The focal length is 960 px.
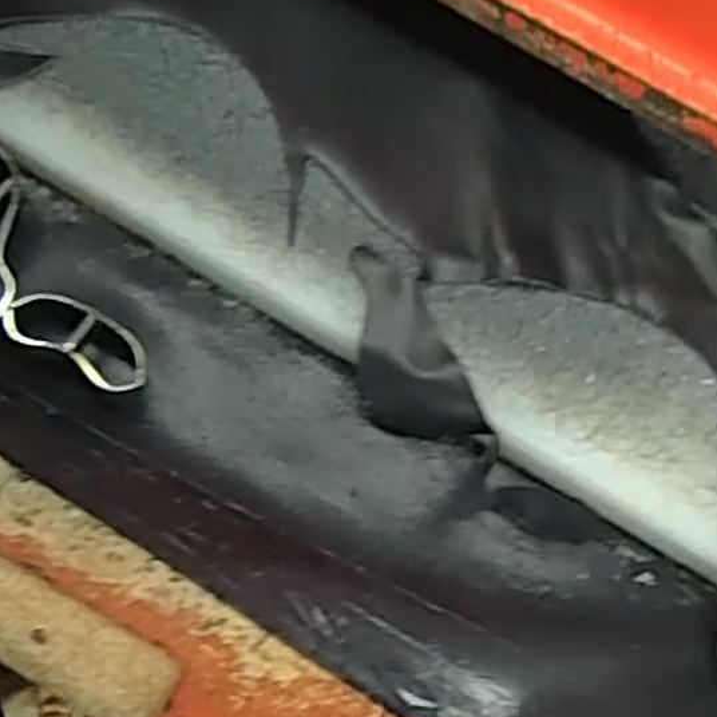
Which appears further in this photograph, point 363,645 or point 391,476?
point 391,476

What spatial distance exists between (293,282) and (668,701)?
289mm

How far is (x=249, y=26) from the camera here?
546mm

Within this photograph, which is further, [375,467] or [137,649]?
[375,467]

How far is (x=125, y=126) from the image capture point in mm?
521

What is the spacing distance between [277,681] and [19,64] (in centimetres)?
35.6

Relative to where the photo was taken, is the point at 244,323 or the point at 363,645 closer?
the point at 363,645

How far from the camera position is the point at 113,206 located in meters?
0.53

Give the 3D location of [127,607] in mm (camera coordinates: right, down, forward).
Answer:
(-114, 123, 465)

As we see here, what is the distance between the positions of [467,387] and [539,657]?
143 millimetres

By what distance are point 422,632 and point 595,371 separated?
6.49 inches

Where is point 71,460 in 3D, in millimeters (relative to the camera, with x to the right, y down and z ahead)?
(-144, 51, 474)

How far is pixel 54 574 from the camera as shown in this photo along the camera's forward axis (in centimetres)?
46.5

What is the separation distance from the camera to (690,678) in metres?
0.49

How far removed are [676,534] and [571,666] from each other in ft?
0.28

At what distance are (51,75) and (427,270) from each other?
0.23 metres

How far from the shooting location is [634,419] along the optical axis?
50.4 centimetres

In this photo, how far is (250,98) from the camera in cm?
53.5

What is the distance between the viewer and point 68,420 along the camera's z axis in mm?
493

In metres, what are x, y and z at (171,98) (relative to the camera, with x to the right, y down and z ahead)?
(-0.103, -0.143, 0.531)

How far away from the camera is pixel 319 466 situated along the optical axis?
51.4cm

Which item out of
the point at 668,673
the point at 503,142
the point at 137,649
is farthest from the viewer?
the point at 503,142

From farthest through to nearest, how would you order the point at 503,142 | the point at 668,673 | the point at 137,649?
the point at 503,142, the point at 668,673, the point at 137,649
